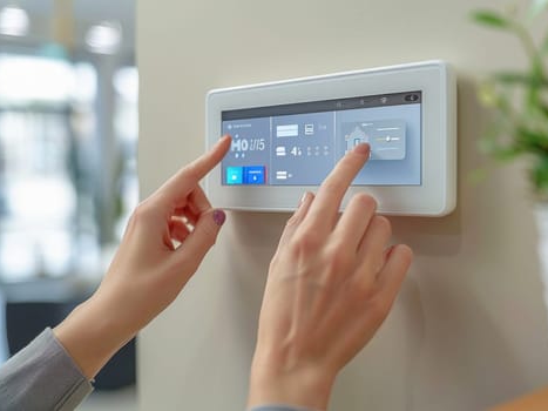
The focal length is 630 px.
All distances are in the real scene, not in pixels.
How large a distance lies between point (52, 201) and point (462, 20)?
5.50m

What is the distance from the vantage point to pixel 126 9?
17.8 feet

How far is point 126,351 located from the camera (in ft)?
9.61

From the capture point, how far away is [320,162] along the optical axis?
1.93 ft

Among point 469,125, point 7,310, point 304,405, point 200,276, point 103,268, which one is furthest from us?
point 103,268

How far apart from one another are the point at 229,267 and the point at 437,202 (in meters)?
0.29

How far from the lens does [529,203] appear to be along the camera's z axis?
48cm

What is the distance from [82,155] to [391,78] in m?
5.56

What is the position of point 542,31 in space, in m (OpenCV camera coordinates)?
(0.20, -0.13, 0.47)

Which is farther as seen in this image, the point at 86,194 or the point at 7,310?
the point at 86,194

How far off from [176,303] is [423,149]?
401 mm

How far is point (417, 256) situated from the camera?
1.83 ft

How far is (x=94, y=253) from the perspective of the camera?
223 inches

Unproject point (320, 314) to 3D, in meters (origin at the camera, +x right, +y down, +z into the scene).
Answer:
(0.03, 0.07, 0.43)

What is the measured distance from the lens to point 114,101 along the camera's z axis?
19.6 ft

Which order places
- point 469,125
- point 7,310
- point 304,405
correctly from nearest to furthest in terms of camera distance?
point 304,405, point 469,125, point 7,310

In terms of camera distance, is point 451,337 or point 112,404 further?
point 112,404

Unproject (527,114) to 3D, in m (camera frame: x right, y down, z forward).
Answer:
(0.12, -0.04, 0.31)

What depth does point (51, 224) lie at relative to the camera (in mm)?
5572

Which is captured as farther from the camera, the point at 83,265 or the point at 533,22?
the point at 83,265

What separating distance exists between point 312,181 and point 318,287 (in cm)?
18

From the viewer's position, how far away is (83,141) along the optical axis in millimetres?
5796

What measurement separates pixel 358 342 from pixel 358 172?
15 centimetres
